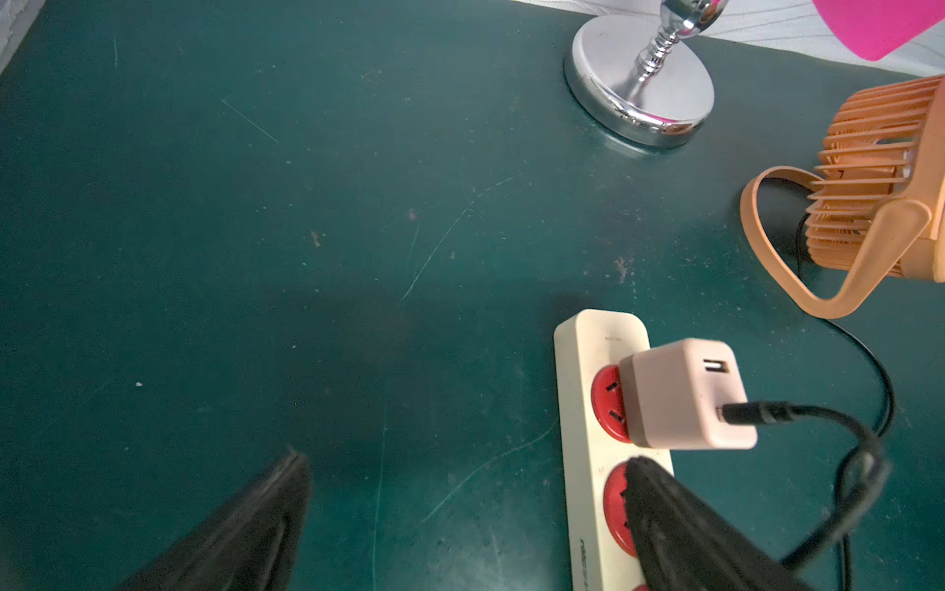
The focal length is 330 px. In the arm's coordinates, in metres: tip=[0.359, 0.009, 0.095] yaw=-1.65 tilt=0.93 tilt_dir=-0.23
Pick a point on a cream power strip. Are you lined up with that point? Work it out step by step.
Cream power strip: pixel (595, 337)
Going straight down, the gripper lands at: (436, 466)
Gap right in the picture: about 0.083 m
Gap up in the picture: about 0.060 m
Picture right, in the arm's axes = (cos(yaw), sin(yaw)) = (cos(-1.65), sin(-1.65)) = (-0.079, -0.997)
Picture up, in the arm's axes = (-sin(yaw), cos(yaw)) = (0.997, -0.079)
Move = gap right * picture right + gap up * picture up = 0.083 * (-0.079, -0.997) + 0.060 * (0.997, -0.079) = (0.053, -0.087) m
New position = tip + move = (0.359, 0.009) + (0.053, -0.087) = (0.412, -0.078) m
Distance to move = sqrt(0.053^2 + (-0.087)^2) = 0.102 m
Lined up (within 0.02 m)? 0.102 >= 0.02, so no
